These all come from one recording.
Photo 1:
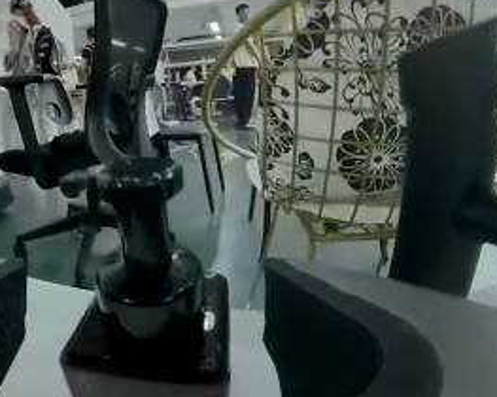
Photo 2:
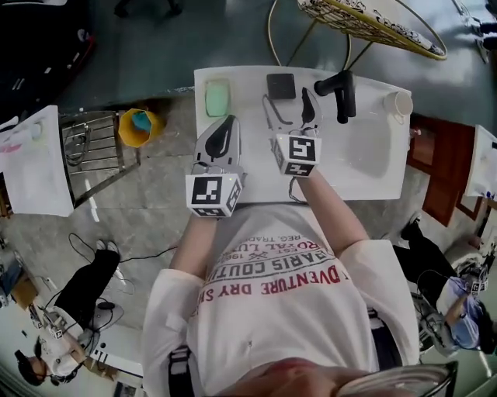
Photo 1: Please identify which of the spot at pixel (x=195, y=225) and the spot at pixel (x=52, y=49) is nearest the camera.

The spot at pixel (x=195, y=225).

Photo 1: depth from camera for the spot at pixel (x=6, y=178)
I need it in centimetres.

Around 118.5cm.

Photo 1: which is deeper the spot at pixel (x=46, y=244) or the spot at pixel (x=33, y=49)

The spot at pixel (x=33, y=49).

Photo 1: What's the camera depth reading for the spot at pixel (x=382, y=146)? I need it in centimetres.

Around 29.7cm.

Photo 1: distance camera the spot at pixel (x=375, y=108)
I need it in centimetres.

Around 26.8cm.

